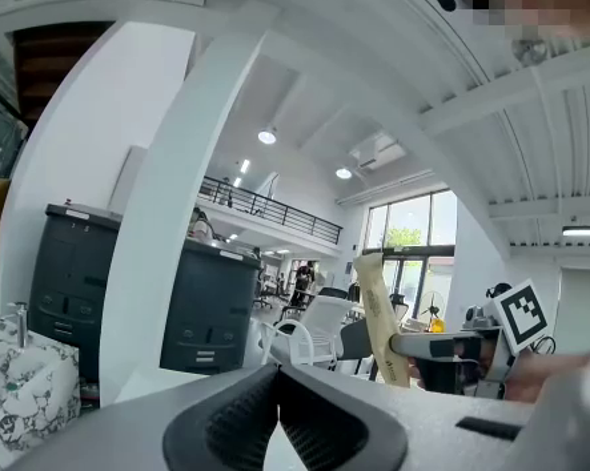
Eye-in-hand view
Query: From this vantage point, how far off is the packet located at [377, 317]?
Result: 0.24 metres.
Query: Please tell me the depth of the spot at pixel [301, 238] as seen from the camera.
Result: 6.81 metres.
Query: Depth-wise, the spot at pixel [281, 198] or the spot at pixel [107, 256]: which comes first?
Result: The spot at pixel [107, 256].
Query: Estimate the distance between the camera and the spot at pixel [433, 252].
Result: 4.89 metres.
Query: How far from the packet located at [377, 317] is the spot at pixel [281, 198]?
Result: 6.54 metres.
